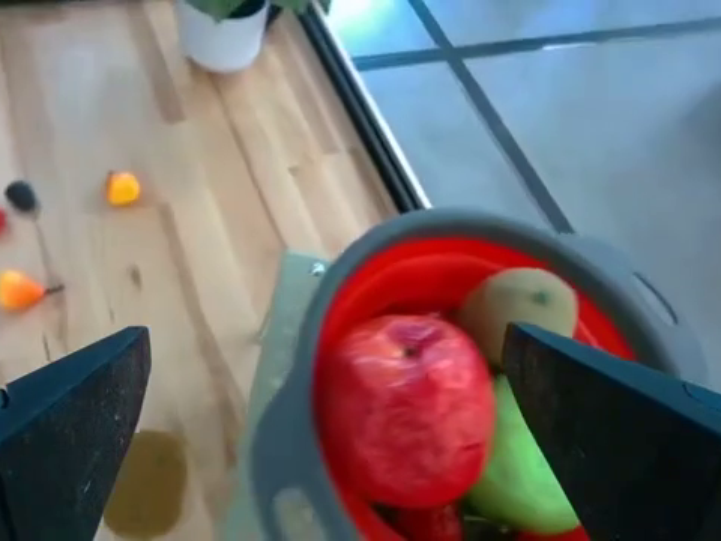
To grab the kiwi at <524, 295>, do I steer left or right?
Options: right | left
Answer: right
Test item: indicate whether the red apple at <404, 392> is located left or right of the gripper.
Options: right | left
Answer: right
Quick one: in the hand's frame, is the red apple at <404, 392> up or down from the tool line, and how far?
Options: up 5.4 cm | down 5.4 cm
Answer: down 5.4 cm
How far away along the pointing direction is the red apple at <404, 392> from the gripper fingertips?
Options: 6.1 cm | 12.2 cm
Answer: 6.1 cm
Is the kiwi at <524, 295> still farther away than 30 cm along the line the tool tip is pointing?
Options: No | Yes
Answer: No
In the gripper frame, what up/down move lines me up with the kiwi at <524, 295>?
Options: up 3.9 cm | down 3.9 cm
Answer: down 3.9 cm
